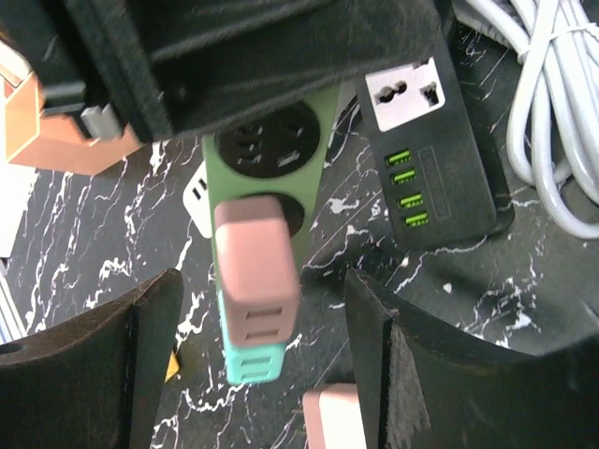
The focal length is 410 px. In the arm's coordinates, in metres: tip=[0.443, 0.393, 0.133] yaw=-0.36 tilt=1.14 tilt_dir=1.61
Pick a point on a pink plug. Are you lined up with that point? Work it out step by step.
Pink plug: at (256, 267)
Going straight down, the gripper lands at: (260, 276)
Error right in the image ≈ 0.006 m
Error up in the image ≈ 0.003 m
Image right, in the arm's axes = (cos(yaw), sin(yaw)) = (cos(-0.36), sin(-0.36)) = (0.936, -0.352)
Image up, in the arm's axes = (-sin(yaw), cos(yaw)) = (0.352, 0.936)
Move = error right × image right + error up × image up = 0.006 × (0.936, -0.352) + 0.003 × (0.352, 0.936) = (0.007, 0.001) m
Target = tip + move = (0.443, 0.393) + (0.007, 0.001) = (0.450, 0.394) m
Length of the move = √(0.007² + 0.001²) = 0.007 m
Lined up (within 0.02 m)? 0.007 < 0.02, so yes
